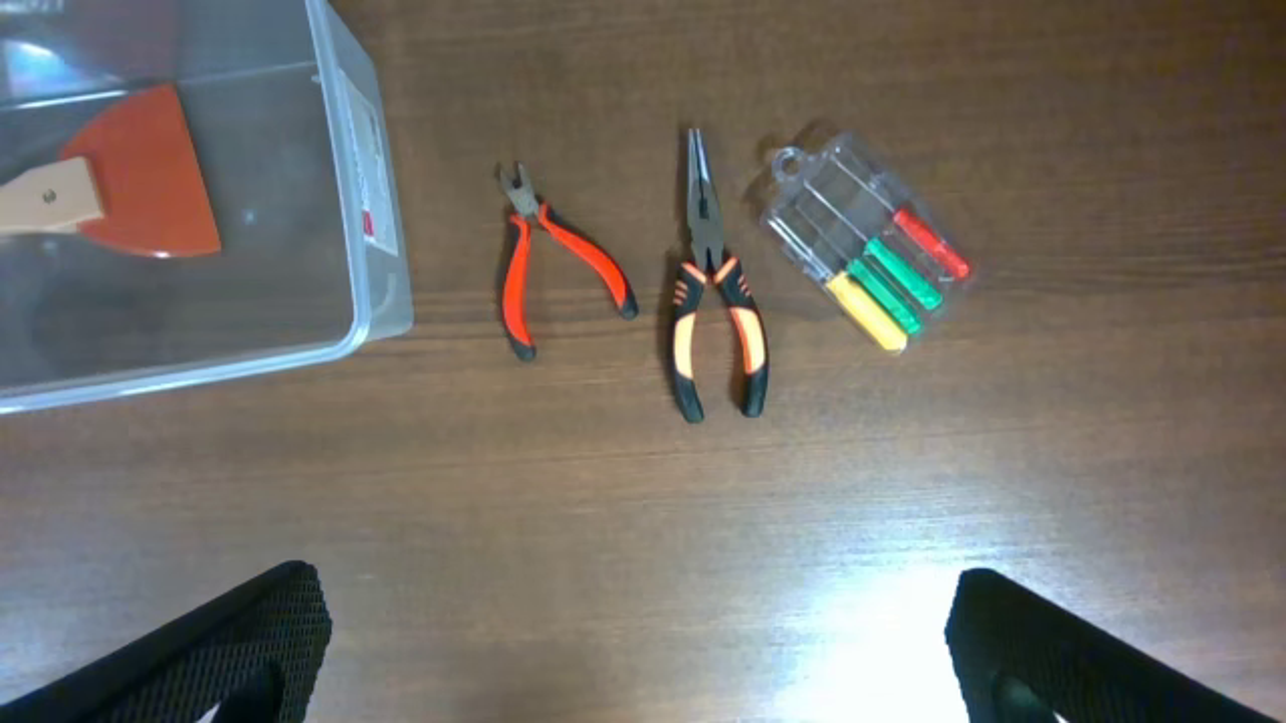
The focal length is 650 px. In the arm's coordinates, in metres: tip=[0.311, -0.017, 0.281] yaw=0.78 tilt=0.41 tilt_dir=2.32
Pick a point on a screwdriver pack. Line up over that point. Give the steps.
Screwdriver pack: at (850, 221)
Where the gripper would land: (631, 406)
Offset right in the image: about 0.126 m
Offset up in the image: about 0.110 m
Image right, in the arm's axes = (cos(yaw), sin(yaw)) = (cos(0.78), sin(0.78)) = (0.711, 0.703)
Image up, in the arm's axes = (-sin(yaw), cos(yaw)) = (-0.703, 0.711)
Move = offset right * image right + offset up * image up = 0.126 * (0.711, 0.703) + 0.110 * (-0.703, 0.711) = (0.012, 0.167) m
Target = tip + move = (0.311, -0.017) + (0.012, 0.167) = (0.323, 0.150) m
Distance to move = sqrt(0.012^2 + 0.167^2) = 0.167 m
Lined up before the move (within 0.02 m)? 0.167 >= 0.02, so no
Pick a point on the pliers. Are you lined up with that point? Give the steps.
Pliers: at (712, 268)
Where the gripper would land: (631, 406)
Offset right in the image: about 0.046 m
Offset up in the image: about 0.082 m
Image right, in the arm's axes = (cos(yaw), sin(yaw)) = (cos(0.78), sin(0.78)) = (0.711, 0.703)
Image up, in the arm's axes = (-sin(yaw), cos(yaw)) = (-0.703, 0.711)
Move = offset right * image right + offset up * image up = 0.046 * (0.711, 0.703) + 0.082 * (-0.703, 0.711) = (-0.025, 0.091) m
Target = tip + move = (0.311, -0.017) + (-0.025, 0.091) = (0.286, 0.074) m
Distance to move = sqrt((-0.025)^2 + 0.091^2) = 0.094 m
Lined up (within 0.02 m)? 0.094 >= 0.02, so no
